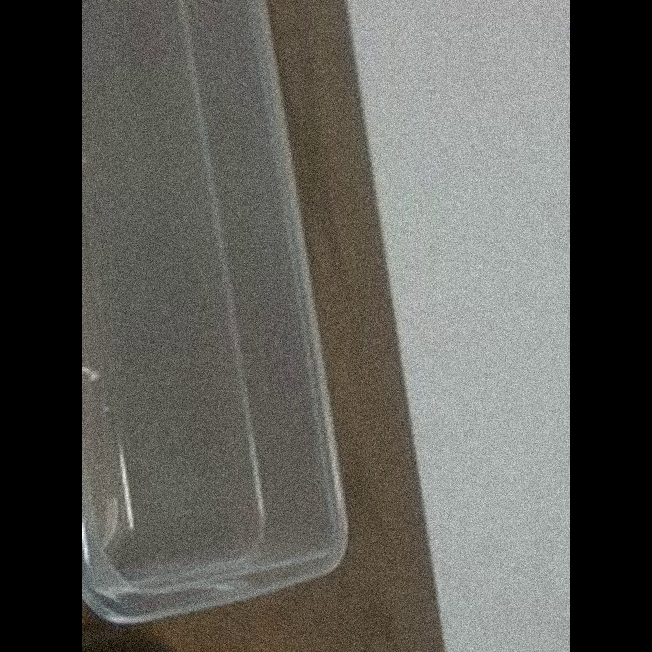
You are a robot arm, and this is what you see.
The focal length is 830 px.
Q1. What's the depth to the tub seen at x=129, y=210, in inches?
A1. It's roughly 14.3 in from the lens.

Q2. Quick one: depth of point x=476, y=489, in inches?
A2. Approximately 22.7 in.

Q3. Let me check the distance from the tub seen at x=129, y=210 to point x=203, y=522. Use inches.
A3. It's about 5.3 in.

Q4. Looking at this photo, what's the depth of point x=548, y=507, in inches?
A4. Roughly 21.7 in from the viewpoint.

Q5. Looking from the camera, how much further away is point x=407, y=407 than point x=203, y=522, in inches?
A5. 11.7 in more distance.

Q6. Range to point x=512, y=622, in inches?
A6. Depth: 21.5 in.

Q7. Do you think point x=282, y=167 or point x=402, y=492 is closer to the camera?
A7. Looks like point x=282, y=167.

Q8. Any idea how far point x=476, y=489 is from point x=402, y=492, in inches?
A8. That's roughly 2.1 in.

